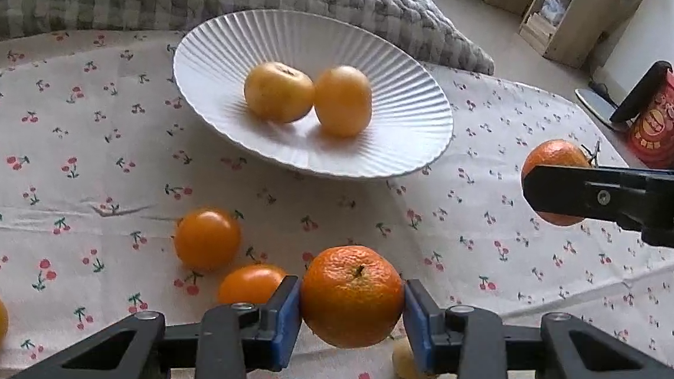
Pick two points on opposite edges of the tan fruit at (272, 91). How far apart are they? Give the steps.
Physical size ≈ 5.0 cm
Endpoints: (243, 84), (313, 101)
Size in the image = √((313 - 243)² + (101 - 84)²) = 72 px
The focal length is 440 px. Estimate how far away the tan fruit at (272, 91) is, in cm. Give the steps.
Depth = focal length × physical size / size in the image = 440 × 5.0 / 72 = 30.6 cm
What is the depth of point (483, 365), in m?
0.078
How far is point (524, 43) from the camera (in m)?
1.944
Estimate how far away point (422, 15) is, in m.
0.479
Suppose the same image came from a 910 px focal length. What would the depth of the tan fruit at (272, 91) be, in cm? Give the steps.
Depth = focal length × physical size / size in the image = 910 × 5.0 / 72 = 63.2 cm
